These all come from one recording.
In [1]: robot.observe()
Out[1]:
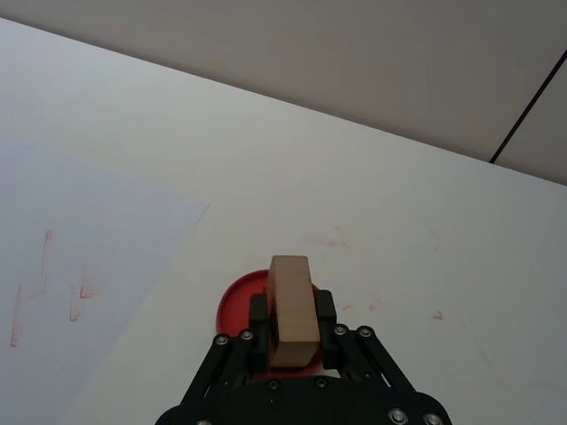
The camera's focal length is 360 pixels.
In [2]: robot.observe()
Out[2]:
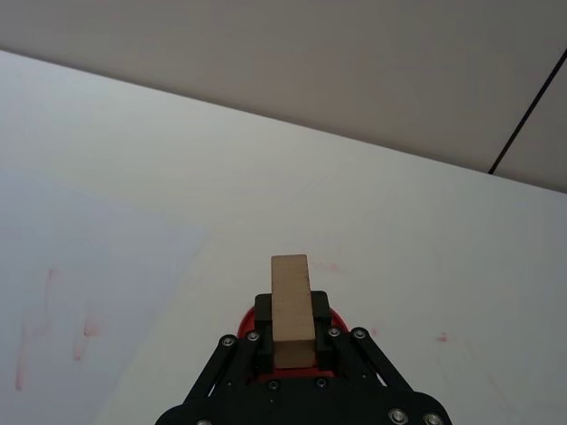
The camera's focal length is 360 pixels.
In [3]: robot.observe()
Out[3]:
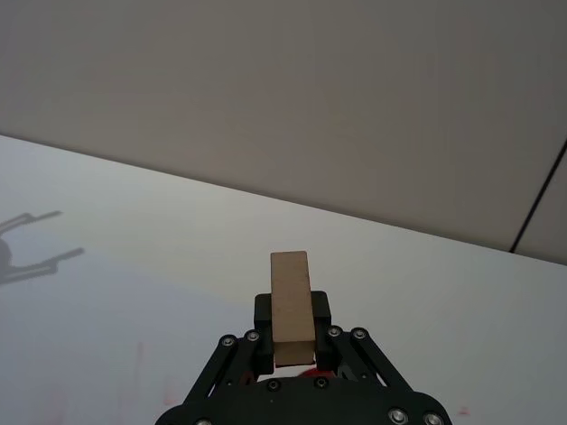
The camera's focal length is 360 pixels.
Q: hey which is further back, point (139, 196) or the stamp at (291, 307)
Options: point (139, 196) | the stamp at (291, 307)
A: point (139, 196)
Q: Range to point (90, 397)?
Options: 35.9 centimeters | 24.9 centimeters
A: 24.9 centimeters
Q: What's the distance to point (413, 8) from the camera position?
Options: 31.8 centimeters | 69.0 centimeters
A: 31.8 centimeters
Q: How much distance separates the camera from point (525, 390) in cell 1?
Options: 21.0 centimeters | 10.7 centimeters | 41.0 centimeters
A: 21.0 centimeters
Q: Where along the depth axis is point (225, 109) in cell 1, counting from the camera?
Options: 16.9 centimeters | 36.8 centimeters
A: 36.8 centimeters
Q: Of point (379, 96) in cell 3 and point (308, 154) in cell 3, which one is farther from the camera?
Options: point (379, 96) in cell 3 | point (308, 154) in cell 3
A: point (308, 154) in cell 3
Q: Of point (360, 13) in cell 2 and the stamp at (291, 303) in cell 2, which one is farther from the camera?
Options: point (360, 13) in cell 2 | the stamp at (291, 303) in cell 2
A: point (360, 13) in cell 2
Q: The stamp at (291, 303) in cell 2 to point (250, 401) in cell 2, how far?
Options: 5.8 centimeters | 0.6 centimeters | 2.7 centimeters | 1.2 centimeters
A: 5.8 centimeters
